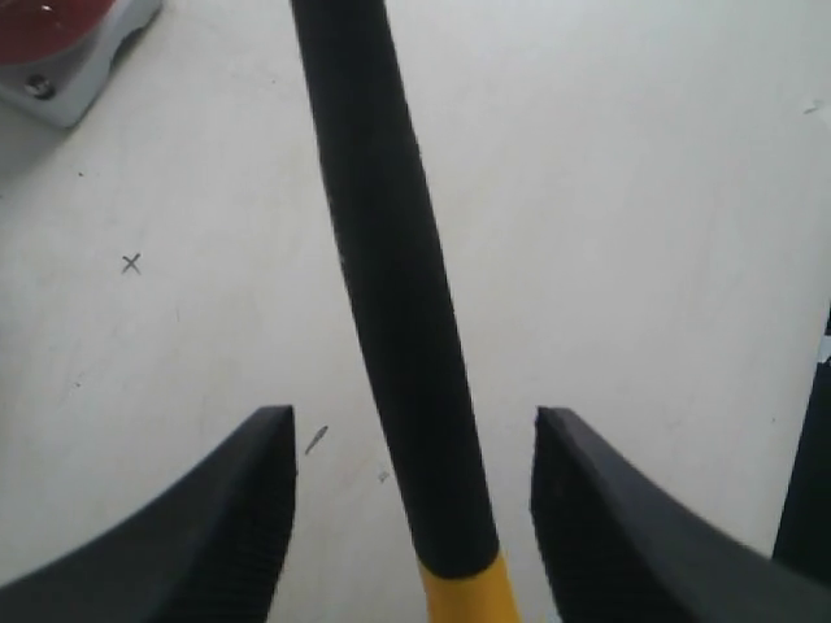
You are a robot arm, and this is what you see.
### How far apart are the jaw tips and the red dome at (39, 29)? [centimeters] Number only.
21

